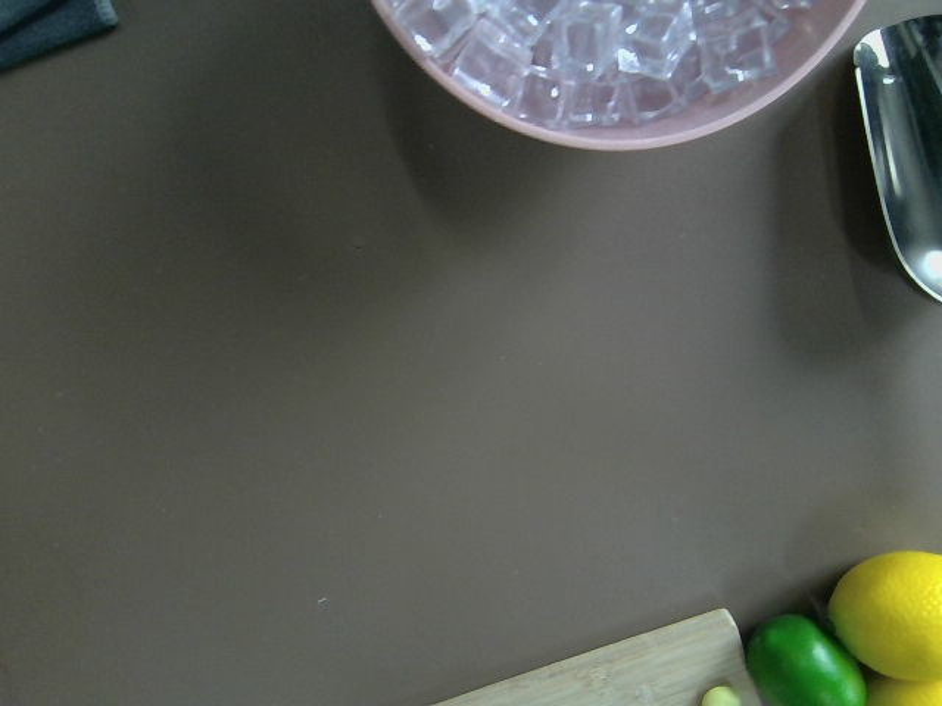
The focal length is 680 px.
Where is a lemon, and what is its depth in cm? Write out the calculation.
Pixel: (885, 606)
Opposite edges: (885, 555), (885, 674)
Size in the image = 674 - 555 = 119 px
Actual size ~ 6.2 cm
Distance from the camera = focal length * actual size / size in the image = 680 * 6.2 / 119 = 35.4 cm
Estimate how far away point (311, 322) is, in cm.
35.4
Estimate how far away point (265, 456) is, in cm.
37.0
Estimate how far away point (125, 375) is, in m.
0.36
